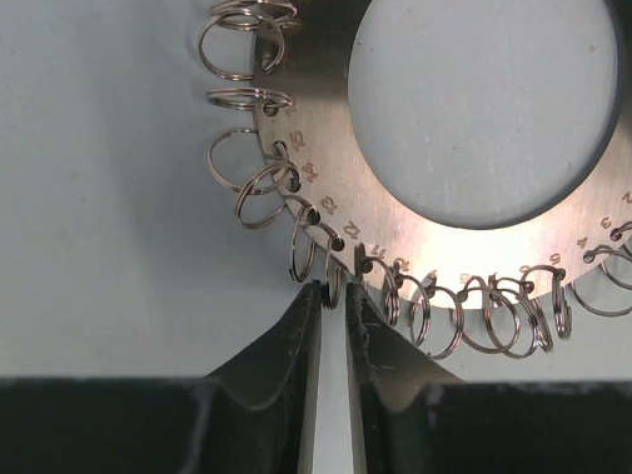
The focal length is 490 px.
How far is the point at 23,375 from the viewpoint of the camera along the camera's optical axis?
0.16 meters

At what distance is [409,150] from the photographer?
0.485 feet

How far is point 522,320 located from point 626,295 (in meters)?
0.04

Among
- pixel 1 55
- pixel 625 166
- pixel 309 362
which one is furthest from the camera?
pixel 625 166

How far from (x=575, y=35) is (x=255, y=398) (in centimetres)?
14.1

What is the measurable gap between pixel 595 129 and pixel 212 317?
0.14m

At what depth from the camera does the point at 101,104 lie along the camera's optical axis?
13.7 cm

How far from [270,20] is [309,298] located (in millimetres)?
77

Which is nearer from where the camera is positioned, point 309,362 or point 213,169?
point 309,362

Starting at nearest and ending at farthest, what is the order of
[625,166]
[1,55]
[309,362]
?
[309,362], [1,55], [625,166]

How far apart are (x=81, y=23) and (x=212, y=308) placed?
88mm

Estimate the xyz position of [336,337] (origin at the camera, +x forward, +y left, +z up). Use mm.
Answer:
(161, -7, -33)

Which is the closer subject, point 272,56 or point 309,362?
point 309,362

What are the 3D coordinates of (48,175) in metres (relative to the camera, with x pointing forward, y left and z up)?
(0.140, 0.075, 0.017)

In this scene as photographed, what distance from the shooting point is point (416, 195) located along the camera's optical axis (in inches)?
5.96

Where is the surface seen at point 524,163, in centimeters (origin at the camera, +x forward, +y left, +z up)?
(15.2, -6.6, 2.3)

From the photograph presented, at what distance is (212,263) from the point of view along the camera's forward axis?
151 mm

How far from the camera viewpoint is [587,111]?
0.491 ft

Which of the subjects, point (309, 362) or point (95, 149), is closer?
point (309, 362)

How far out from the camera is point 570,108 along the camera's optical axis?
149 millimetres

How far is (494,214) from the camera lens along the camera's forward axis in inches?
6.11

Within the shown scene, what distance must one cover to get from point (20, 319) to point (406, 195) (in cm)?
12.3

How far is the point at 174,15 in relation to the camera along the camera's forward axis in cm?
13.3
